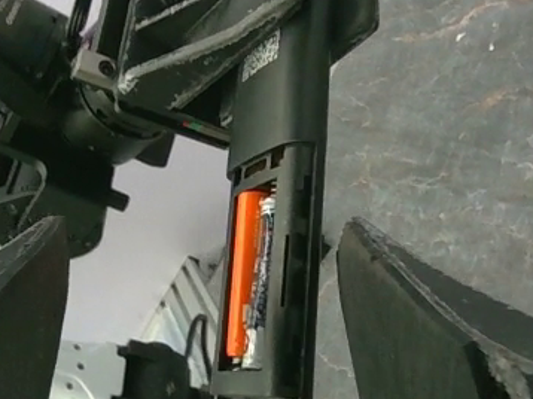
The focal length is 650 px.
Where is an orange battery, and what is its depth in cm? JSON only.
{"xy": [250, 198], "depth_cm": 16.9}
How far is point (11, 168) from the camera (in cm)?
36.7
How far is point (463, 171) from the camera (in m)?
0.52
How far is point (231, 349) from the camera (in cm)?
15.6
